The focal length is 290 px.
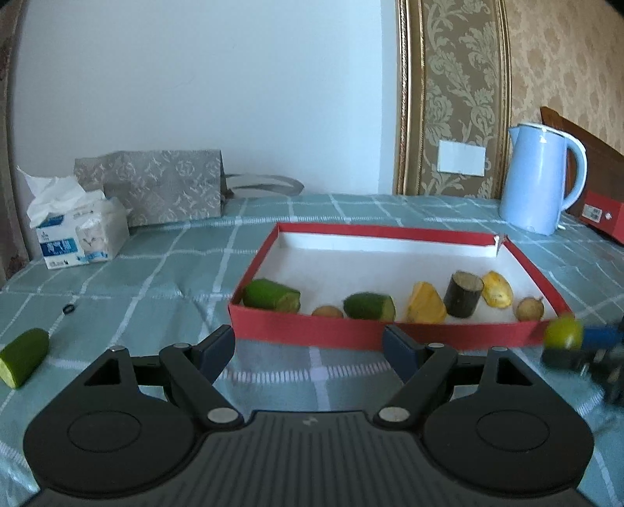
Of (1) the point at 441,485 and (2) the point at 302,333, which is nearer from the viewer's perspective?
(1) the point at 441,485

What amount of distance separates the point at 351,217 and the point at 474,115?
21.93 inches

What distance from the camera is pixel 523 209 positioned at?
495mm

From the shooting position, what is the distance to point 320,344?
0.221 m

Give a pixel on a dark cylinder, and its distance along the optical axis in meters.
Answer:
(463,293), 0.240 meters

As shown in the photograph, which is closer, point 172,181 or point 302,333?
point 302,333

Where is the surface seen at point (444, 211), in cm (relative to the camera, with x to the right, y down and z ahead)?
(28.6, -10.3, 56.7)

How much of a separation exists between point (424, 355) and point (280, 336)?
0.140 meters

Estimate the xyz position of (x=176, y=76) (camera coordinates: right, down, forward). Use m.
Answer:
(-0.353, -0.489, 0.606)

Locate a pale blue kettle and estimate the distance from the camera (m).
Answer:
[539, 175], 0.453 m

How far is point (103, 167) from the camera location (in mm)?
403

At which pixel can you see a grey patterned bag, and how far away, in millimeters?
(155,187), 442 millimeters

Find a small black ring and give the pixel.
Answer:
(68, 309)

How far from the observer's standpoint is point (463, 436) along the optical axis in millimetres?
47

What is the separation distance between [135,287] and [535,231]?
0.714 metres

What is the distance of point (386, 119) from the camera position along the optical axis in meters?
0.709

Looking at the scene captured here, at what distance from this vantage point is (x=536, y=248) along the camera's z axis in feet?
1.348

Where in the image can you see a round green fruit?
[563,333]

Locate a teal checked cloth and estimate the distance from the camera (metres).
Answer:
(155, 281), 0.306 metres

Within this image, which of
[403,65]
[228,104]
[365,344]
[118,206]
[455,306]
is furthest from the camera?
[228,104]

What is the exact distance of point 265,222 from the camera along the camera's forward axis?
0.475 meters

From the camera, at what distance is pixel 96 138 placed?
628 mm

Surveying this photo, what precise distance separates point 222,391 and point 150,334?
0.096m
